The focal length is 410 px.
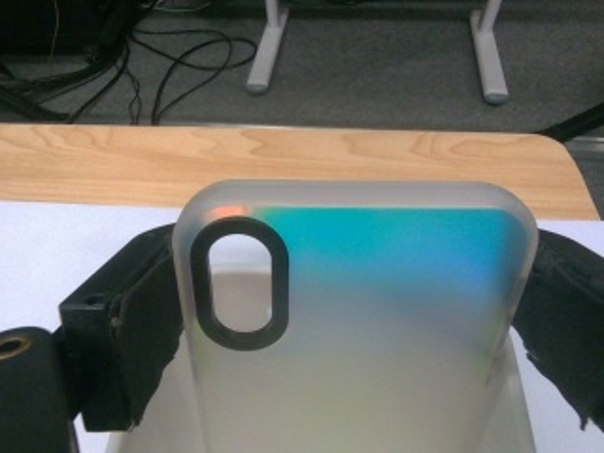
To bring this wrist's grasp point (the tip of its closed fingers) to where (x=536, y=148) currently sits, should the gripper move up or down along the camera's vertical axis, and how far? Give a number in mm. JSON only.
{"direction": "up", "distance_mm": 65}

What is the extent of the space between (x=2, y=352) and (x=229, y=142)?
10.67 inches

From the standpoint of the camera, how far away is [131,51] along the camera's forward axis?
1509 mm

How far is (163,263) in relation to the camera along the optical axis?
0.259 ft

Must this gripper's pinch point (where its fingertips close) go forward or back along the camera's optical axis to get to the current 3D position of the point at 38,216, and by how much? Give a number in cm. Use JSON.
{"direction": "forward", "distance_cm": 14.6}

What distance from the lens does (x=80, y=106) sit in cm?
134.6

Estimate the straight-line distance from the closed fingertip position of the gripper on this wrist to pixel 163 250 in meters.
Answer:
0.048

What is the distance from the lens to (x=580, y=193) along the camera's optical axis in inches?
10.95

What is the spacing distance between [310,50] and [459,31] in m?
0.561

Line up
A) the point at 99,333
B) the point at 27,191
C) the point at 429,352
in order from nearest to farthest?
the point at 99,333 → the point at 429,352 → the point at 27,191

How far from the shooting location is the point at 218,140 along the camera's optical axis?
321mm

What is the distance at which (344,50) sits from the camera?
4.799ft

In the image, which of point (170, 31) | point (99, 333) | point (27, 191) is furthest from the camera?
point (170, 31)

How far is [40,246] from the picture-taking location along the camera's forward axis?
24.5cm

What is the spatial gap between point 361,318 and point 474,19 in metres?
1.691

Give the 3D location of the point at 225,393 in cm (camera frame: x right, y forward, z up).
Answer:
(-1.7, 9.1, -3.7)

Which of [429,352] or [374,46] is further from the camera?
[374,46]

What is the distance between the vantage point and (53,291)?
0.744 ft

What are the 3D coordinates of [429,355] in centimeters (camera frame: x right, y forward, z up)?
(2.7, 8.7, -2.8)

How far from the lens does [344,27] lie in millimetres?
1544

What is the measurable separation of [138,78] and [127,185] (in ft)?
4.262

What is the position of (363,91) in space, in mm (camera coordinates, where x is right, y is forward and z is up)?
(200, 1333, 440)

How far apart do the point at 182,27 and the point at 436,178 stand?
5.234 feet

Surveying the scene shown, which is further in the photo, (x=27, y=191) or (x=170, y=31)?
(x=170, y=31)

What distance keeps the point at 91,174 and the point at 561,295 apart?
310mm

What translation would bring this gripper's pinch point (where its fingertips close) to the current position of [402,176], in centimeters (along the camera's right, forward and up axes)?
(6.1, 17.5, 4.1)
